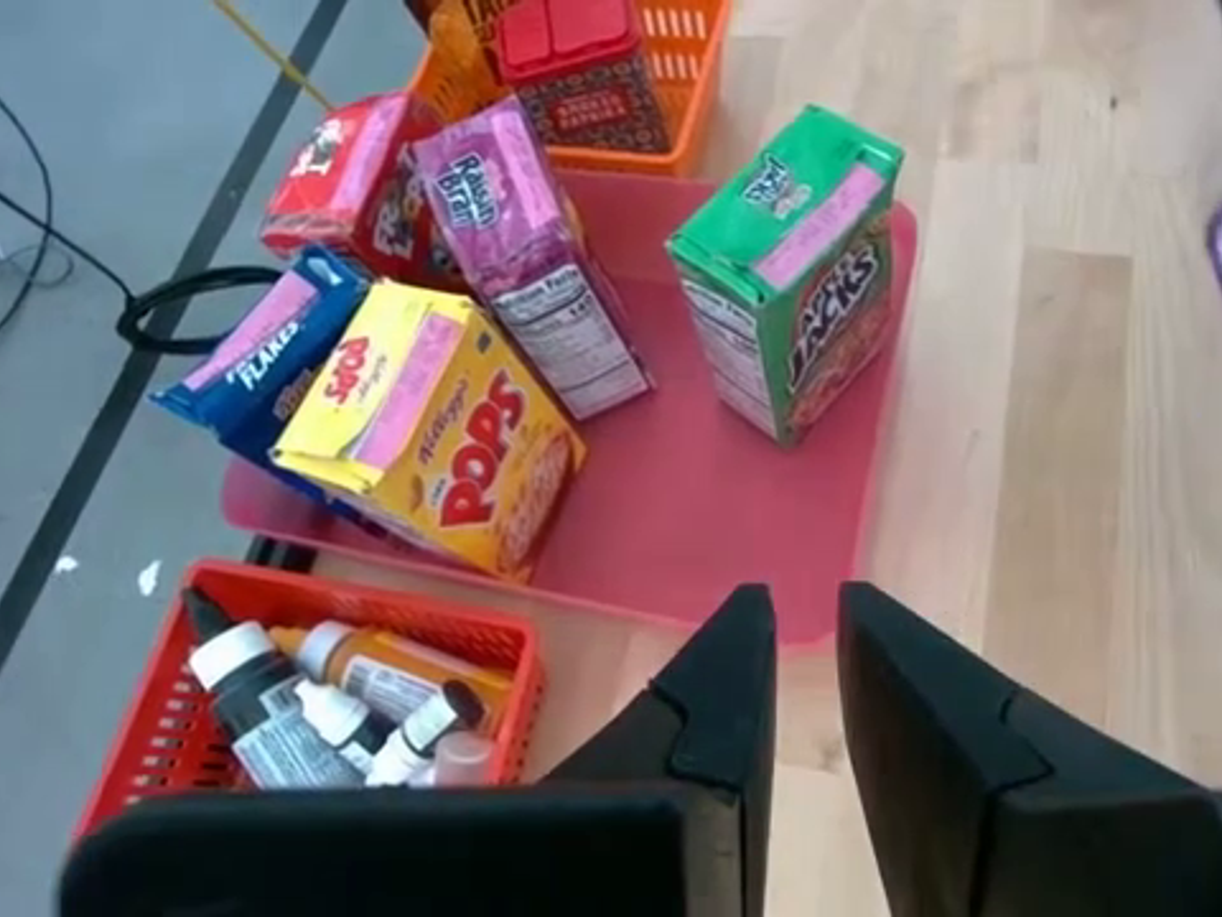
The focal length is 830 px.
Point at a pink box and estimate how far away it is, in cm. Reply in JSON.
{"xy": [523, 243], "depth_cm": 27.5}
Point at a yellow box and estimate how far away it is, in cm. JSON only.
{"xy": [434, 419], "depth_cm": 26.8}
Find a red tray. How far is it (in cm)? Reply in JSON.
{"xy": [319, 701], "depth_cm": 30.1}
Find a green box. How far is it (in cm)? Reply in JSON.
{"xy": [785, 268], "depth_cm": 26.0}
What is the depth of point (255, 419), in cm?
27.4
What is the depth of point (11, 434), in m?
1.440
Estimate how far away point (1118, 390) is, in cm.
35.4
